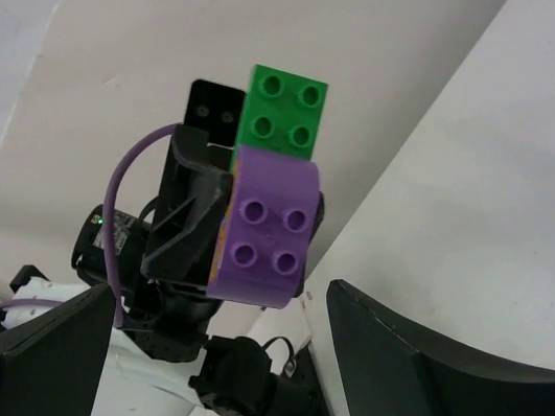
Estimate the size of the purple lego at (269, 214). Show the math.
Actual span ≈ 5.5 cm
Edge pixels: (250, 303), (282, 155)
Apparent span = sqrt((282 - 250)^2 + (303 - 155)^2) = 151 px
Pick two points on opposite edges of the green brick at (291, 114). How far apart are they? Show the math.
Actual span ≈ 2.9 cm
Edge pixels: (245, 104), (319, 121)
Apparent span = sqrt((319 - 245)^2 + (121 - 104)^2) = 76 px
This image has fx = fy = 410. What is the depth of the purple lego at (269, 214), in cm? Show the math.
Depth = focal length * actual span / apparent span = 410 * 5.5 / 151 = 14.9 cm
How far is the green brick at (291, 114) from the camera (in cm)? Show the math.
Depth = focal length * actual span / apparent span = 410 * 2.9 / 76 = 15.6 cm
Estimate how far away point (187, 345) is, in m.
0.352
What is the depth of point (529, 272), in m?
0.327
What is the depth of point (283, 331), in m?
0.678
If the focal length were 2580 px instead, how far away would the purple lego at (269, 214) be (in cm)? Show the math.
Depth = focal length * actual span / apparent span = 2580 * 5.5 / 151 = 94.0 cm
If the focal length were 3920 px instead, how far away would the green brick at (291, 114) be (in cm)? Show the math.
Depth = focal length * actual span / apparent span = 3920 * 2.9 / 76 = 149.6 cm
